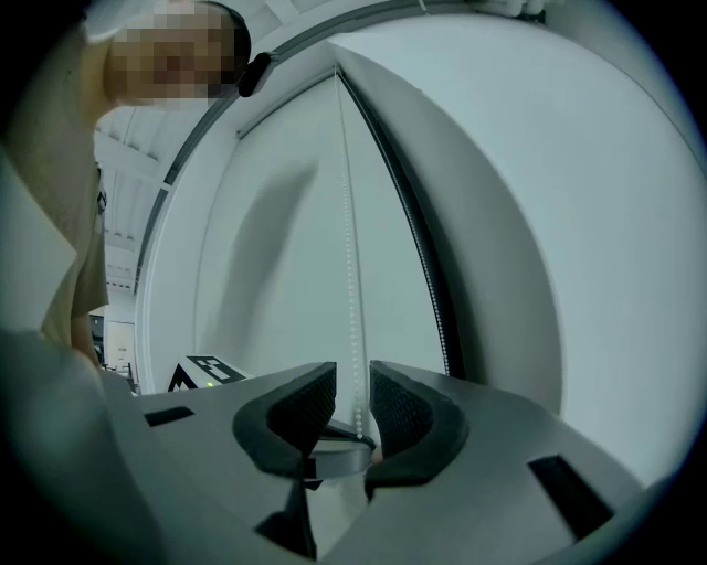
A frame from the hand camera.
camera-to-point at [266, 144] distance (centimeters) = 55
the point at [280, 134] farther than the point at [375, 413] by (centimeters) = 45
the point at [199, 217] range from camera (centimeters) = 56
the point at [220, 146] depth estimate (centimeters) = 66
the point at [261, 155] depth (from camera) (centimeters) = 53
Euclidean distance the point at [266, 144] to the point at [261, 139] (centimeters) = 15
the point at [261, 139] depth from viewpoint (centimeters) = 61
